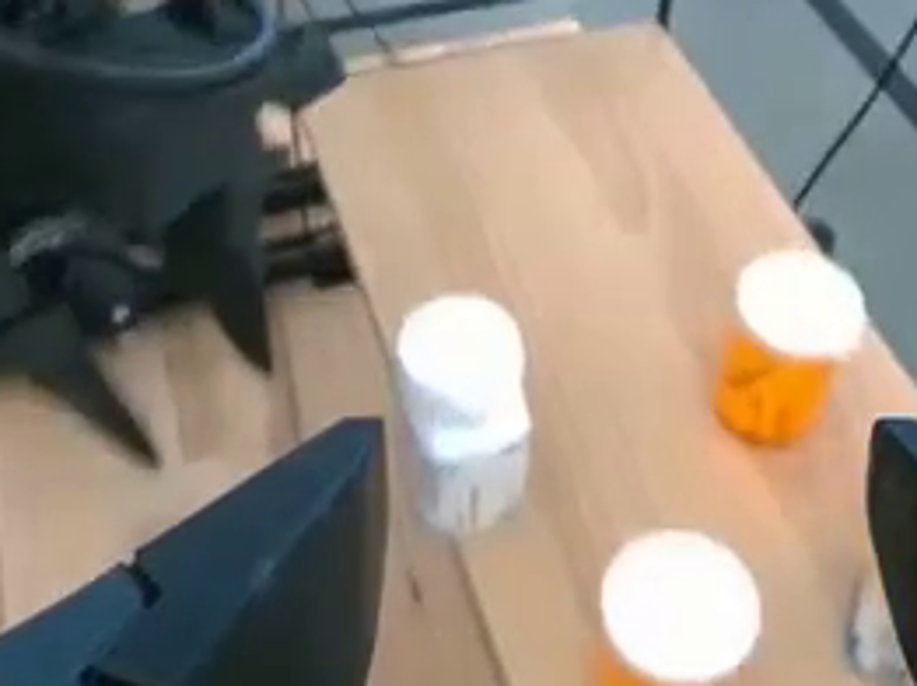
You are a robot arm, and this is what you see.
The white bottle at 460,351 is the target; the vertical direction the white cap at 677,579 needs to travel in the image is up.
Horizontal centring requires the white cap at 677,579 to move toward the left.
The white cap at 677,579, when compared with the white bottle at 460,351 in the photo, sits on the right.
